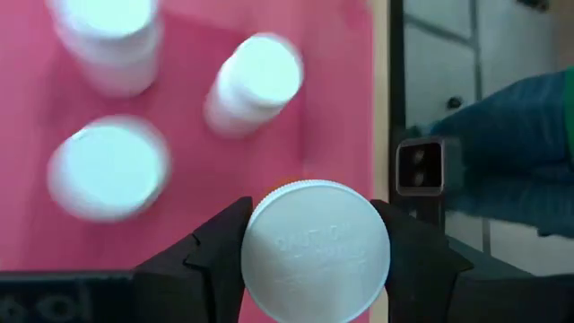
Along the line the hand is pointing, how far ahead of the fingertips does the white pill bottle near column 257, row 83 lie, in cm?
4.7 centimeters along the approach axis.
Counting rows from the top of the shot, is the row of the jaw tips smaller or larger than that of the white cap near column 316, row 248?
The row number is smaller for the jaw tips.
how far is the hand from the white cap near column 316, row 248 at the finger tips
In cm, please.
Approximately 2.7 centimeters.
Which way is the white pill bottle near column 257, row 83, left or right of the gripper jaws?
My answer: left.
